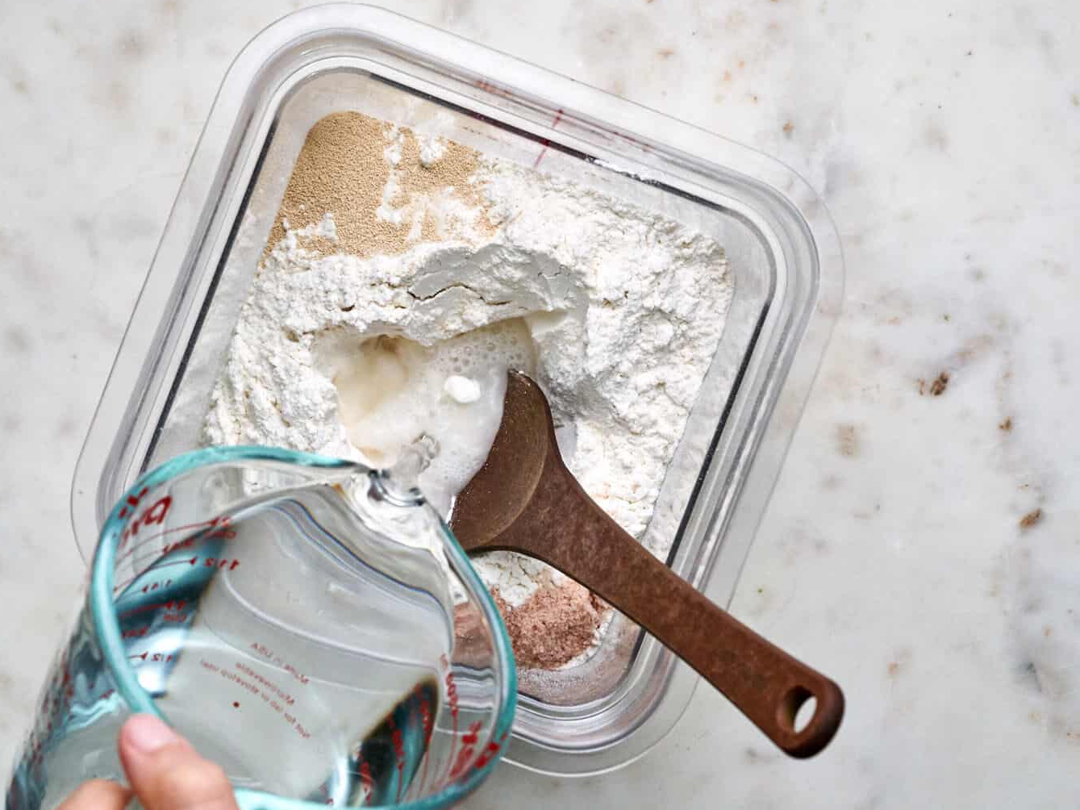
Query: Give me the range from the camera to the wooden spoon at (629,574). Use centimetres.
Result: about 47.6 centimetres
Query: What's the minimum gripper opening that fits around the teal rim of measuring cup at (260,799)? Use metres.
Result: about 0.116 metres
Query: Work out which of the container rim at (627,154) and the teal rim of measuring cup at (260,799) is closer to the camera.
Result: the teal rim of measuring cup
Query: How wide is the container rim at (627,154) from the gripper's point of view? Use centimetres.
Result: about 23.0 centimetres
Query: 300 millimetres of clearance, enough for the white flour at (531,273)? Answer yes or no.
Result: yes
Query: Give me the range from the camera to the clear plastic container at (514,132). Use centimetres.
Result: about 53.2 centimetres
